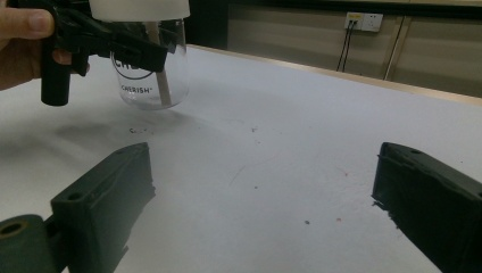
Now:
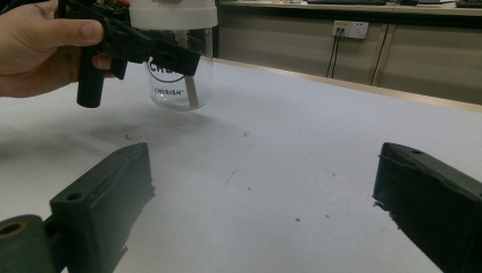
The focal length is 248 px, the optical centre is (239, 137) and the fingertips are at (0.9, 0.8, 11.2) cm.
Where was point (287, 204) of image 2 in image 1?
[295, 204]
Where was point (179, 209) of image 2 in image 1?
[181, 209]
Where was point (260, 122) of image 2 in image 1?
[268, 117]
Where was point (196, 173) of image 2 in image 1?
[200, 170]
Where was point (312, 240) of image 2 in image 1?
[321, 244]
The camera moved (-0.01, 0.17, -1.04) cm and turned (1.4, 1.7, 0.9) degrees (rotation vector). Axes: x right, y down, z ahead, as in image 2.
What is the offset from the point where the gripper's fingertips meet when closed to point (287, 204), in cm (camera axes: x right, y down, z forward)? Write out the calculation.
In image 1: (295, 204)
Lens distortion: small
Without the rotation = (295, 204) rotated by (-1.4, -1.7, -0.9) degrees = (289, 209)
Shift in y = 209 - 204 = 5 px, too small to triangulate
Depth by eye ≈ 18.8 cm
Right of the camera = (x - centre x) × depth / focal length = (287 - 239) × 18.8 / 248 = 3.6 cm
Down from the camera = (y - centre y) × depth / focal length = (204 - 137) × 18.8 / 248 = 5.1 cm
Offset = (right, down, depth) - fingertips = (3.6, 5.1, 18.8) - (0.9, 0.8, 11.2) = (2.7, 4.3, 7.6) cm
Between the fingers? no
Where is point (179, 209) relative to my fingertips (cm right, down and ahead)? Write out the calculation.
In image 1: (181, 209)
Lens distortion: small
Without the rotation = (181, 209) rotated by (-1.4, -1.7, -0.9) degrees = (174, 217)
Shift in y = 217 - 209 = 8 px, too small to triangulate
Depth by eye ≈ 18.4 cm
Right of the camera = (x - centre x) × depth / focal length = (179 - 239) × 18.4 / 248 = -4.5 cm
Down from the camera = (y - centre y) × depth / focal length = (209 - 137) × 18.4 / 248 = 5.3 cm
Offset = (right, down, depth) - fingertips = (-4.5, 5.3, 18.4) - (0.9, 0.8, 11.2) = (-5.4, 4.5, 7.2) cm
Between the fingers? no
